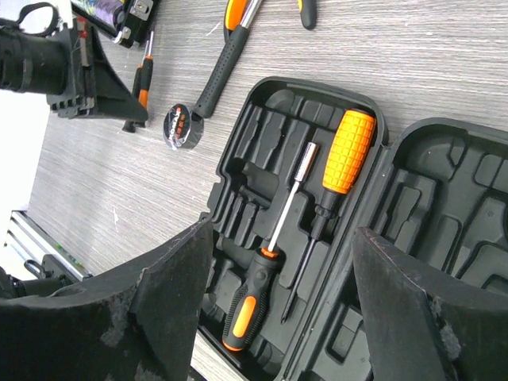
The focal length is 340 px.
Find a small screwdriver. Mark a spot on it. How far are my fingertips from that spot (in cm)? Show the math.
Where the fingertips would meet: at (281, 230), depth ~ 14.9 cm
Small screwdriver: at (248, 309), depth ~ 29.6 cm
Forward = object depth - fingertip depth = 29.6 - 14.9 = 14.7 cm
Right of the fingertips ~ -3.2 cm
Down from the fingertips ~ 8.5 cm
Distance = sqrt(forward**2 + right**2 + down**2) = sqrt(14.7**2 + (-3.2)**2 + 8.5**2) = 17.3 cm
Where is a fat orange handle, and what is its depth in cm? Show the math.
Position in the image: (352, 138)
Edges: (335, 191), (361, 113)
Apparent size = sqrt((361 - 335)**2 + (191 - 113)**2) = 82 px
True size ~ 6.1 cm
Depth = focal length * true size / apparent size = 340 * 6.1 / 82 = 25.3 cm
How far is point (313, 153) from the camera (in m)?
0.288
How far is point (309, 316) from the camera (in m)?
0.270
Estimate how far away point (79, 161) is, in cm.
57.3
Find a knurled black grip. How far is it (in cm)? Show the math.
Position in the image: (233, 47)
Edges: (201, 116), (242, 27)
Apparent size = sqrt((242 - 201)**2 + (116 - 27)**2) = 98 px
True size ~ 10.5 cm
Depth = focal length * true size / apparent size = 340 * 10.5 / 98 = 36.4 cm
